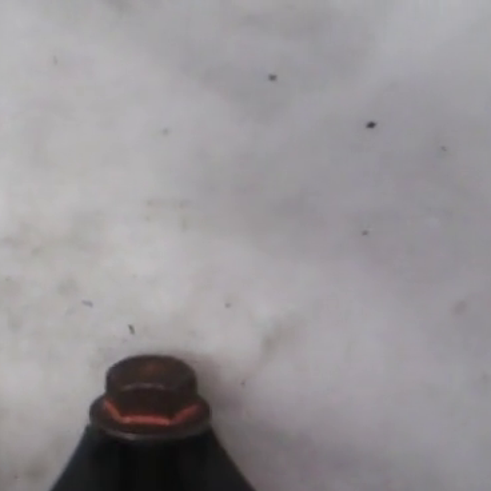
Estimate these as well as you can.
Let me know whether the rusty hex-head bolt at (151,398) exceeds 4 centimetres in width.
no
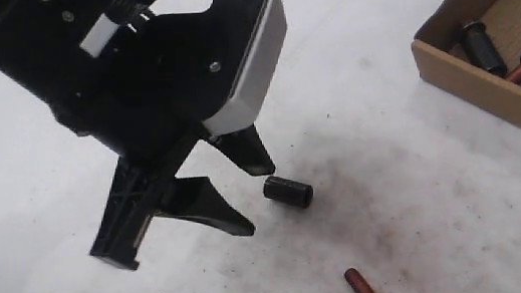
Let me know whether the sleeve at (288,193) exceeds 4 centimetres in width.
no
